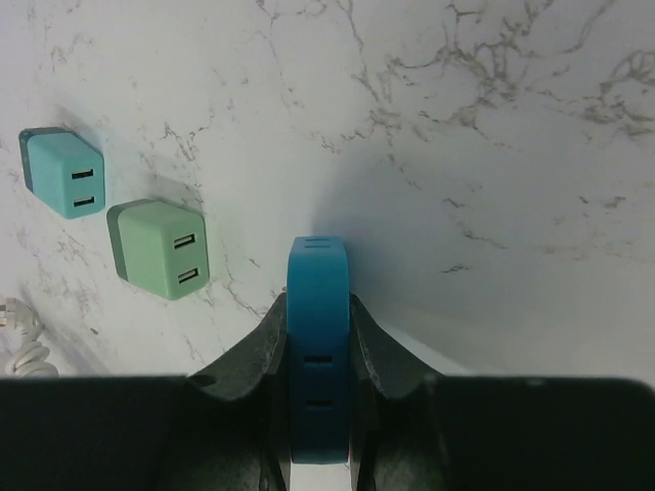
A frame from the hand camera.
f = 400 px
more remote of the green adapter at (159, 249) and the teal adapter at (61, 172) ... the teal adapter
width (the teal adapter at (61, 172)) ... 4.8 centimetres
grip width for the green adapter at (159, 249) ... 4.8 centimetres
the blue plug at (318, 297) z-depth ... 10.9 centimetres
